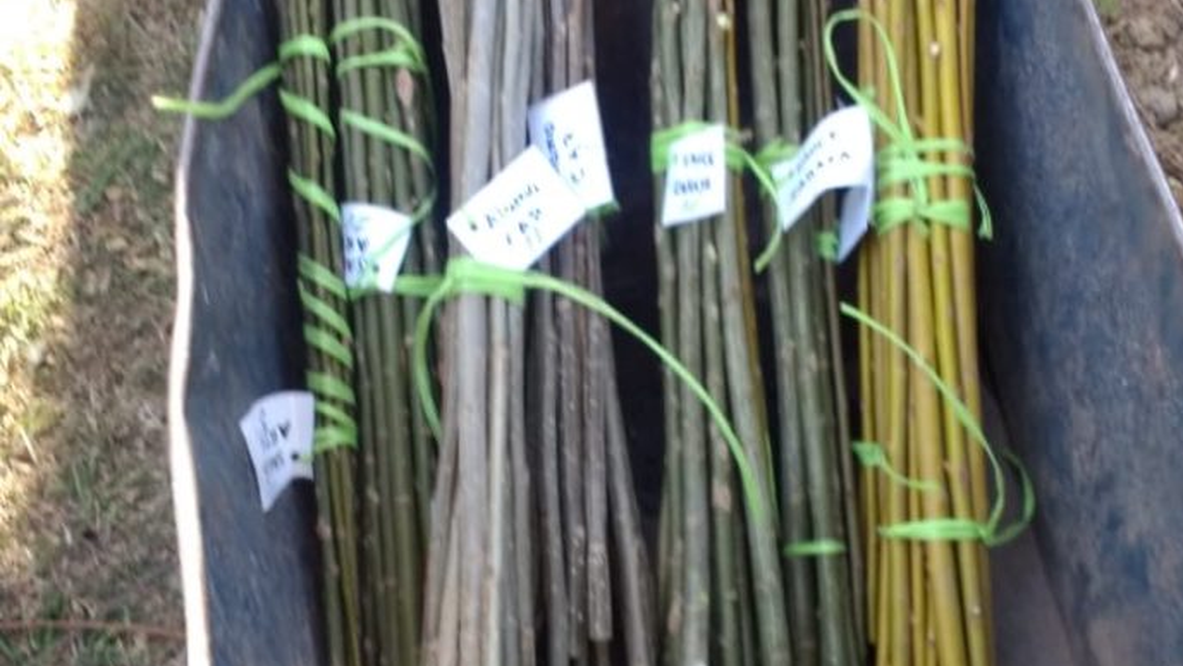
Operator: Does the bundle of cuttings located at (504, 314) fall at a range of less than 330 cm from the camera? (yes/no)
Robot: yes
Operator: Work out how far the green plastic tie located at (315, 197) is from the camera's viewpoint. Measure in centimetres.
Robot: 148.8 cm
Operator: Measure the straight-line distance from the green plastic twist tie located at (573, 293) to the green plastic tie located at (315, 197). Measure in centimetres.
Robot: 19.9 cm
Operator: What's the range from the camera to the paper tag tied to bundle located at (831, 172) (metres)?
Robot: 1.452 m
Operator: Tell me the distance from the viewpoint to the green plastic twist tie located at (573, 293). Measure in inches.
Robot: 55.9 in
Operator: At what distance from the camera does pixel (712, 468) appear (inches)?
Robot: 56.7 in
